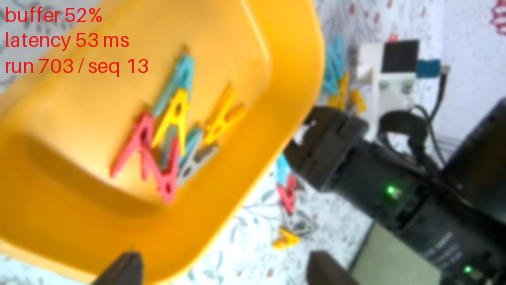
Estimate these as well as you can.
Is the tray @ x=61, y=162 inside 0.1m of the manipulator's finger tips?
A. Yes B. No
B

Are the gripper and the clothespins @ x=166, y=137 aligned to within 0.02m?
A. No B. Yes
A

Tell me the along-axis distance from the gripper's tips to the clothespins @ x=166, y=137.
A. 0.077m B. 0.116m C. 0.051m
B

